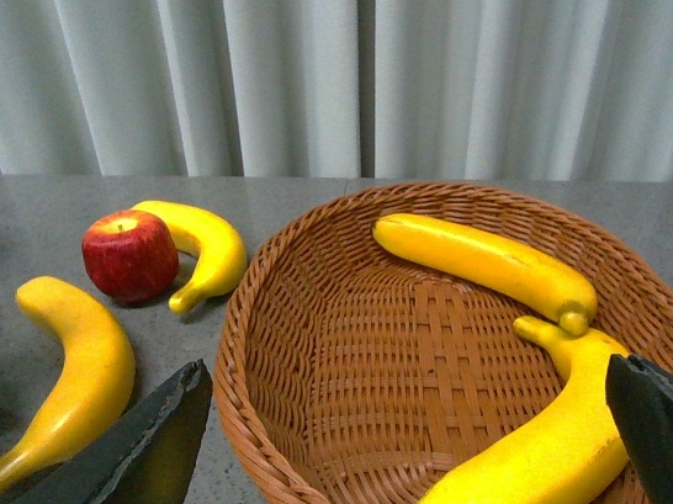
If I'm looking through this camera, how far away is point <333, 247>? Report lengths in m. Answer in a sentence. The depth is 0.391 m.
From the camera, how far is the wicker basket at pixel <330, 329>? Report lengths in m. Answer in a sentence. It's 0.339 m away.
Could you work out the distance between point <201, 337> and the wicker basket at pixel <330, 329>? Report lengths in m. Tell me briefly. 0.096 m
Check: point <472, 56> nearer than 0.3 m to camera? Nope.
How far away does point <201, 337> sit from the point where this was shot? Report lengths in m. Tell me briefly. Around 0.358 m.
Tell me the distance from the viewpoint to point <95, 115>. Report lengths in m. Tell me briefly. 0.623 m or so.
